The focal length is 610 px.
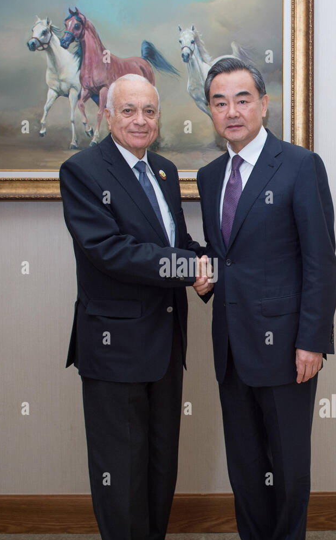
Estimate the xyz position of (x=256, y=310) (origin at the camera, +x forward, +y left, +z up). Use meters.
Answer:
(1.80, -0.26, -0.12)

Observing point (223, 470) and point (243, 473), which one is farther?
point (223, 470)

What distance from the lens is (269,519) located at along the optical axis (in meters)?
1.93

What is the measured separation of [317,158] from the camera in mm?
1834

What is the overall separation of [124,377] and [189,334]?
0.63m

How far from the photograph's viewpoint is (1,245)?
2.43 meters

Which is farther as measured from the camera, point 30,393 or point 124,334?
point 30,393

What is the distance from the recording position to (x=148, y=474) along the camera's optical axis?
2002mm

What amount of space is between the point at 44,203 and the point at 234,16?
3.33ft

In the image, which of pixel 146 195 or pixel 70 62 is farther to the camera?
pixel 70 62

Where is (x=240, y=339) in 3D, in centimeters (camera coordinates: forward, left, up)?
(183, -22, -21)

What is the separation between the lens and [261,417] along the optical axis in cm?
194

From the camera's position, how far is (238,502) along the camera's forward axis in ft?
6.37

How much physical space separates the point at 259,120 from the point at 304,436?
0.98m

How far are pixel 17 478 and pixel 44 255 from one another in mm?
897

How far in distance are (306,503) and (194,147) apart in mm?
1341

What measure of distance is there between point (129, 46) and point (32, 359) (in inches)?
49.8

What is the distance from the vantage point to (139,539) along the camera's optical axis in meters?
1.88

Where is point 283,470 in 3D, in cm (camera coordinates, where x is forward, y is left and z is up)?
(184, -35, -62)

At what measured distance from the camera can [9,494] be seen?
2.44m

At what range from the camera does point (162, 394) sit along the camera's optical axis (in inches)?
76.8
